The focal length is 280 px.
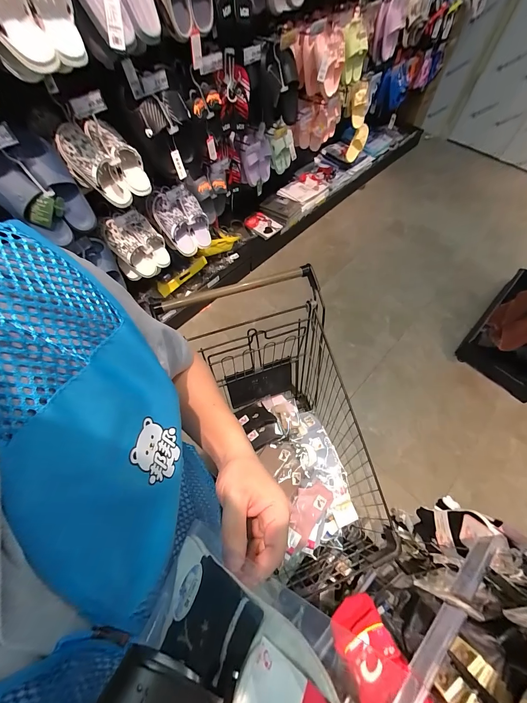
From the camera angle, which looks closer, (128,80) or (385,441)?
(128,80)

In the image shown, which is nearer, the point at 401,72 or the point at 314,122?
the point at 314,122

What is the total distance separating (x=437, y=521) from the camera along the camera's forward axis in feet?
1.965

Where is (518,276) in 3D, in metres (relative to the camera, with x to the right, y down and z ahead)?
(1.389, -0.406, 1.533)

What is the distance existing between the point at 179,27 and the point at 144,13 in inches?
6.83

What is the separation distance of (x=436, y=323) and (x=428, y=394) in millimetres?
395

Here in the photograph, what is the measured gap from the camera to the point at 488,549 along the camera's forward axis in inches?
16.28

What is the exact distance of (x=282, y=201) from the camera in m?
1.772

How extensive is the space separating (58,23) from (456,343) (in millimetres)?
1886

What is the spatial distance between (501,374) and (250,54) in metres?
1.710

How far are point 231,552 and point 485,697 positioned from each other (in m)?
0.441

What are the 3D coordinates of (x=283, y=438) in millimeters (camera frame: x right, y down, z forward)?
(64, 280, 913)

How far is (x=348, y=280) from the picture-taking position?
1.826 meters

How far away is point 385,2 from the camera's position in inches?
56.79

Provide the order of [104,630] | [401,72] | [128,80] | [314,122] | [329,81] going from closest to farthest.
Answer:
[104,630] < [128,80] < [329,81] < [314,122] < [401,72]

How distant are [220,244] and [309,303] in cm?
94.9

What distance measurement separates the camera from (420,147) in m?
2.149

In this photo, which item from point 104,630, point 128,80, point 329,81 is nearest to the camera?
point 104,630

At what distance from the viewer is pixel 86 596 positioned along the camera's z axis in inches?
8.67

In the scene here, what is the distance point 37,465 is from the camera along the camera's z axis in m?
0.181

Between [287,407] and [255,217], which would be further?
[255,217]

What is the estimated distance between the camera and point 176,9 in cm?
84.5

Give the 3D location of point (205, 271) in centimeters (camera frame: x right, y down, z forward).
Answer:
(-32.9, -45.7, 161.1)
